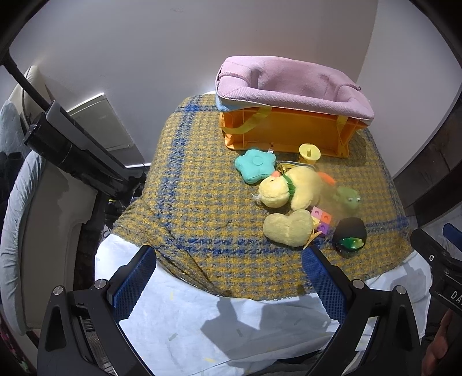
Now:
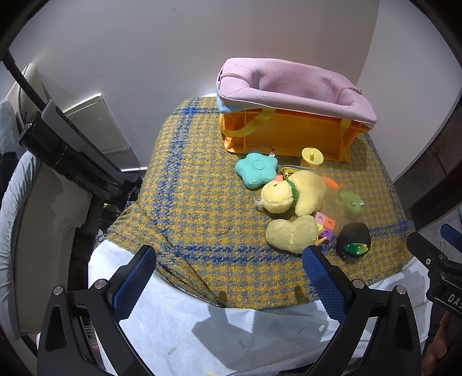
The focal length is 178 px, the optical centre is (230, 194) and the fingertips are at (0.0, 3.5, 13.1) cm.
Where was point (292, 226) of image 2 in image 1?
[288, 220]
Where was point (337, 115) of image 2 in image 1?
[333, 112]
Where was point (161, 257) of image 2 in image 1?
[164, 249]
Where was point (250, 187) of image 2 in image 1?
[249, 183]
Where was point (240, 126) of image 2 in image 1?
[239, 124]
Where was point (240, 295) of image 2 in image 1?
[238, 286]
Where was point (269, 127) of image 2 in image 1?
[268, 124]
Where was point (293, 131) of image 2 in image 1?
[291, 127]
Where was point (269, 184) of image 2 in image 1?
[266, 180]
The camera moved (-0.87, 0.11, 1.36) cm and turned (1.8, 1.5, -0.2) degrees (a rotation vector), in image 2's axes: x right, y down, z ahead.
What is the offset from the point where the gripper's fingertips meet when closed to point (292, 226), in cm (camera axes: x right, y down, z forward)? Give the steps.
In image 1: (288, 220)
Lens distortion: small
With the camera's turn undone = (288, 220) rotated by (-1.8, -1.5, 0.2) degrees = (283, 226)
Disparity in x = 283 - 292 = -9 px, too small to triangulate
Depth: about 23.3 cm
Right of the camera: about 8.7 cm
Down from the camera: about 4.4 cm
From the fingertips = (right, down, depth) - fingertips = (8.7, 4.4, 23.3) - (0.0, 3.5, 13.1) = (8.7, 0.9, 10.2) cm
Between the fingers? no
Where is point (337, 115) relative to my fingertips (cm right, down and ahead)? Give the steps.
In image 1: (333, 112)
Lens distortion: too large to triangulate
Depth: about 22.0 cm
Right of the camera: about 16.7 cm
Down from the camera: about -12.3 cm
From the fingertips = (right, down, depth) - fingertips = (16.7, -12.3, 22.0) - (0.0, 3.5, 13.1) = (16.7, -15.8, 8.9) cm
Between the fingers? no
